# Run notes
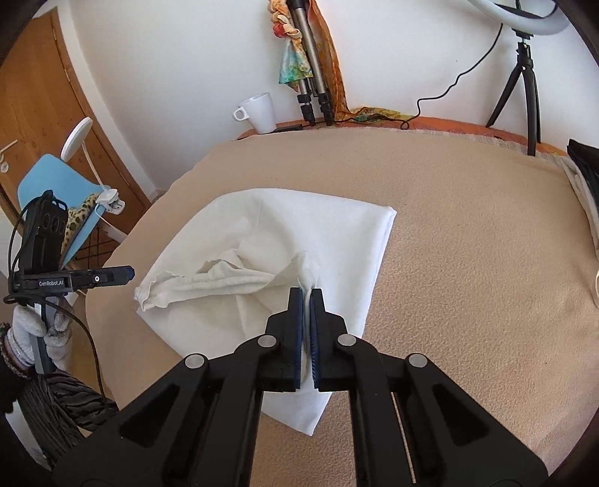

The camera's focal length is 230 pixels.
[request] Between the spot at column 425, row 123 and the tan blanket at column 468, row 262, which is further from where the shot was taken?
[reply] spot at column 425, row 123
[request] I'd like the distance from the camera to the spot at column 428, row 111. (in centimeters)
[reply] 36.7
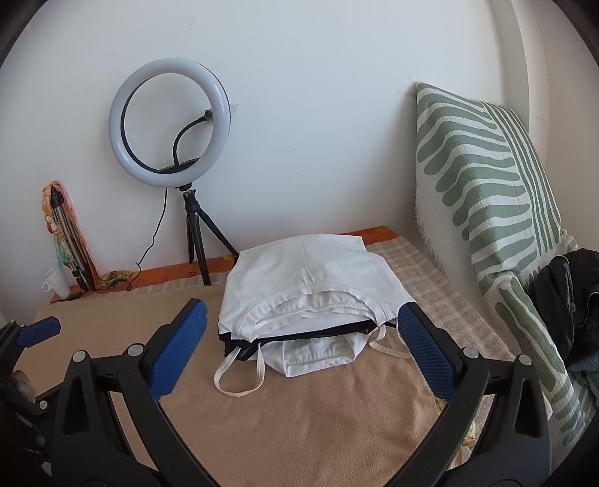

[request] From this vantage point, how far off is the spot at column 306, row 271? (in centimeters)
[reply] 33.3
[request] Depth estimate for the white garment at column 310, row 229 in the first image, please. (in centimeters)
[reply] 21.4
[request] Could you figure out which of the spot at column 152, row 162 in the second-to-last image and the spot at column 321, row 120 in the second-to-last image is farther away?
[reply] spot at column 152, row 162 in the second-to-last image
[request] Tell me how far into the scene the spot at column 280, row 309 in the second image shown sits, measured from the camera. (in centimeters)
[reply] 29.1
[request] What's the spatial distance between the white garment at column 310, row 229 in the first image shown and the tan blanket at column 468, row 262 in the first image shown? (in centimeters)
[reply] 14.9
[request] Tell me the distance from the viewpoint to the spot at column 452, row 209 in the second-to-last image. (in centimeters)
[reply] 20.3
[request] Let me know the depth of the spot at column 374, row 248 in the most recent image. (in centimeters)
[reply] 53.7
